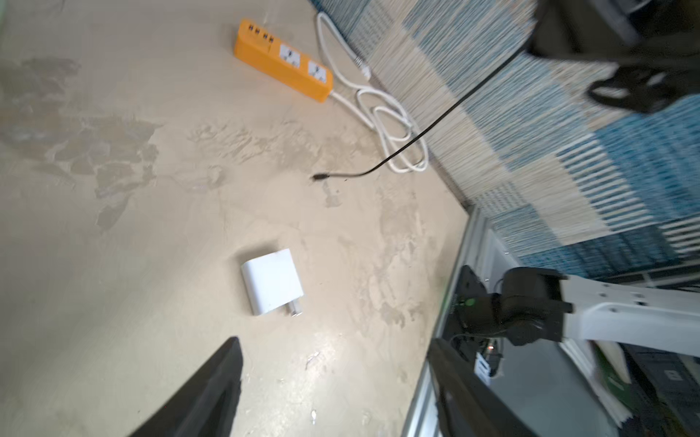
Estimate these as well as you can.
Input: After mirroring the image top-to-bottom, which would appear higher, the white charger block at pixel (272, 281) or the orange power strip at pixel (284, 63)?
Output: the white charger block
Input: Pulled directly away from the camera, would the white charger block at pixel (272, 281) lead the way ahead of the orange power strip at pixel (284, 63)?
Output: no
